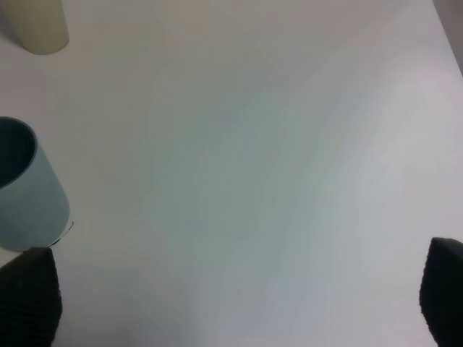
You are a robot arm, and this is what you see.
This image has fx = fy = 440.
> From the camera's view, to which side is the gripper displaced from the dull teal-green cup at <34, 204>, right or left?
right
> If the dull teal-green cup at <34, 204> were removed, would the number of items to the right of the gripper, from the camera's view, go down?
no
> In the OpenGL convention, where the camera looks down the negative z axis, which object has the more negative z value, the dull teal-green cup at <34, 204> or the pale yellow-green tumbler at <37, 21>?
the pale yellow-green tumbler
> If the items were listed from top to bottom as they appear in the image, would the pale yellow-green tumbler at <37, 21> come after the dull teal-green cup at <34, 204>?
no
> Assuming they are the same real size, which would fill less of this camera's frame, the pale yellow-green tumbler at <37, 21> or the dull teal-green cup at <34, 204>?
the pale yellow-green tumbler
